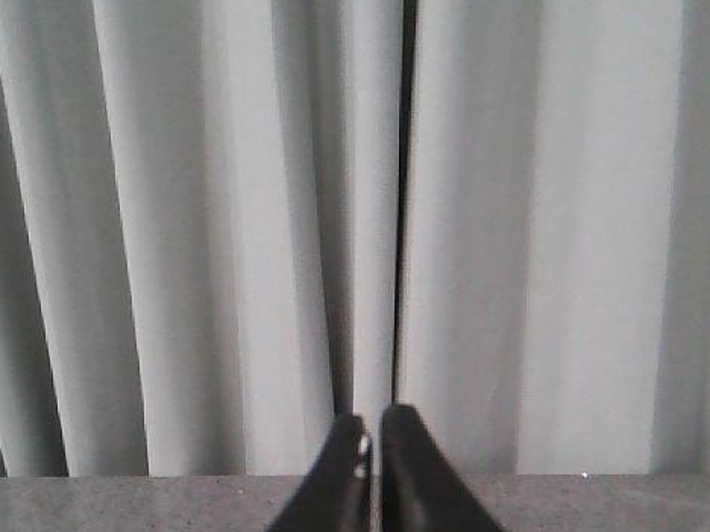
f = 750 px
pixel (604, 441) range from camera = 69.3 centimeters
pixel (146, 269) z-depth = 67.8 centimeters
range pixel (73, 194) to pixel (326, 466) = 66.1 centimeters
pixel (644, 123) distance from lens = 60.7 centimeters
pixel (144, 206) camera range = 66.5 centimeters
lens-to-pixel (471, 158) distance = 63.4 centimeters
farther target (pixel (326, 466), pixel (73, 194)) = pixel (73, 194)
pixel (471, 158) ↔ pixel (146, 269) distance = 30.5 centimeters
